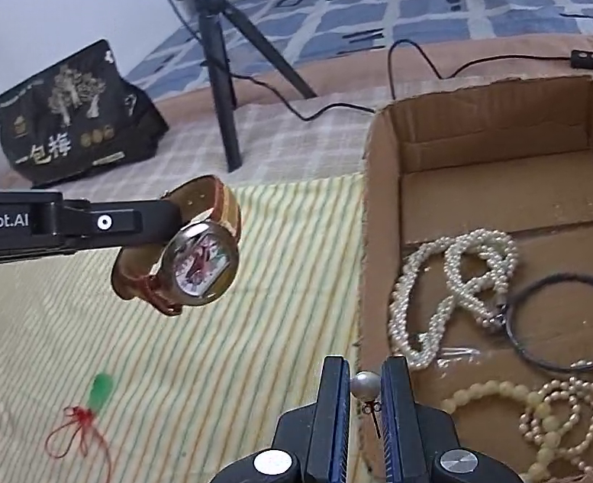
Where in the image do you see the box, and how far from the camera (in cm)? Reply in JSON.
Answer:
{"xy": [378, 231], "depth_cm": 25.7}

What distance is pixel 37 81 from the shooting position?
0.509 metres

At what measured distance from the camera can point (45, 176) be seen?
0.577m

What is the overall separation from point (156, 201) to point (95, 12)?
0.919 metres

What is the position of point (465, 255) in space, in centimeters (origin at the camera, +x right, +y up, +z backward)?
(10.0, -0.8, -26.7)

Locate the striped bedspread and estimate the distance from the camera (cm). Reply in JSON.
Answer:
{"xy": [252, 338], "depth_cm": 28.8}

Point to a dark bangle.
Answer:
[569, 322]

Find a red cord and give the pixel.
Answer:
(88, 414)

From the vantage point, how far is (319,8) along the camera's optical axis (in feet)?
2.738

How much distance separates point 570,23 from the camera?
1.682 feet

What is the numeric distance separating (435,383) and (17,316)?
38.7cm

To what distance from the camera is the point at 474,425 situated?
19.6cm

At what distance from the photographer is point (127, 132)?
519 millimetres

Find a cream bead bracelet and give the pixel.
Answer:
[573,422]

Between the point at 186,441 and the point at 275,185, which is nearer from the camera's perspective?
the point at 186,441

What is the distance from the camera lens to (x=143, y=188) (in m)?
0.483

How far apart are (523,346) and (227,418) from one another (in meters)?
0.167

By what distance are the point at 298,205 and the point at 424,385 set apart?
18.6 centimetres

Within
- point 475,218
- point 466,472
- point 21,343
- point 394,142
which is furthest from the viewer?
point 21,343

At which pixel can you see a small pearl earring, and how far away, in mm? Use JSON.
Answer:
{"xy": [365, 387], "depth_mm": 120}

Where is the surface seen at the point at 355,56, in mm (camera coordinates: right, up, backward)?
(69, 233, -556)

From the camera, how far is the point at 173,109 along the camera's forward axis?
620mm
